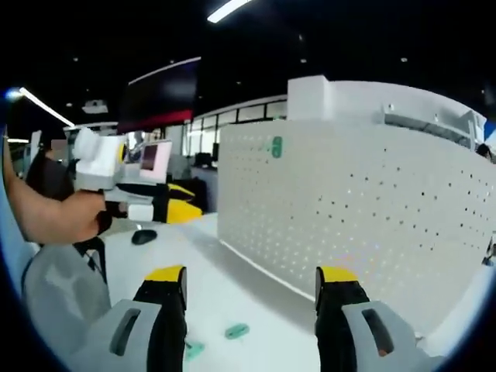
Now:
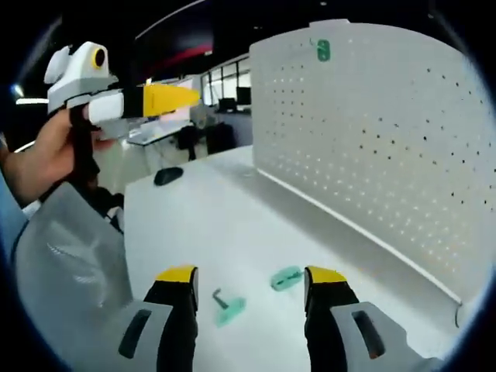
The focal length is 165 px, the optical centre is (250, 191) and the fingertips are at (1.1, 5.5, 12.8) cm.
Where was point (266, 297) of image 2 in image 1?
[221, 343]
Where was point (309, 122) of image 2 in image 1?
[263, 206]
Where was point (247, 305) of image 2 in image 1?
[206, 348]
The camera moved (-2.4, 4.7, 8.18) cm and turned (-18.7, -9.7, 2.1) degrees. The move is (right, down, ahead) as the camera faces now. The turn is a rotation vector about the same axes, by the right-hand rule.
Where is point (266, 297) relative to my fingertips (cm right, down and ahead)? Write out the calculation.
Match in image 1: (221, 343)
Lens distortion: too large to triangulate
Depth ≈ 17.9 cm
Right of the camera ≈ 2.1 cm
Down from the camera ≈ 13.5 cm
From the fingertips = (right, down, depth) − fingertips = (2.1, 13.5, 17.9) − (1.1, 5.5, 12.8) = (1.0, 8.0, 5.1) cm
Between the fingers? no
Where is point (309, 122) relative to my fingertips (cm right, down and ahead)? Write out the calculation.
Match in image 1: (263, 206)
Lens distortion: too large to triangulate
Depth ≈ 27.7 cm
Right of the camera ≈ 11.1 cm
Down from the camera ≈ -13.2 cm
From the fingertips = (right, down, depth) − fingertips = (11.1, -13.2, 27.7) − (1.1, 5.5, 12.8) = (10.0, -18.7, 14.9) cm
Between the fingers? no
